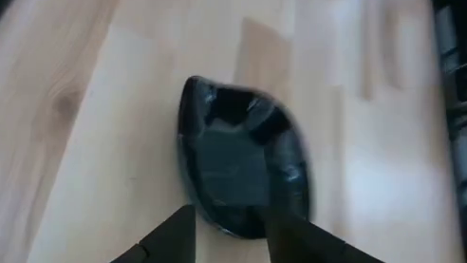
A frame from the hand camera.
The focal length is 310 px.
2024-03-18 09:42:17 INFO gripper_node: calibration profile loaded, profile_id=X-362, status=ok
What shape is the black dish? Like a leaf or teardrop, pointed at one end
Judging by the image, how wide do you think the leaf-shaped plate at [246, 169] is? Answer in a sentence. The width of the leaf-shaped plate at [246, 169] is 74 mm.
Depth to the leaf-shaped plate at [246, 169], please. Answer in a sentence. The depth of the leaf-shaped plate at [246, 169] is 175 mm.
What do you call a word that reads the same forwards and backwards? A palindrome
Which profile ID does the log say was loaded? The log says profile X-362 was loaded.
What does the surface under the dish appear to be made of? Light-coloured wood
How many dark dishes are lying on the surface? There is one dark dish.
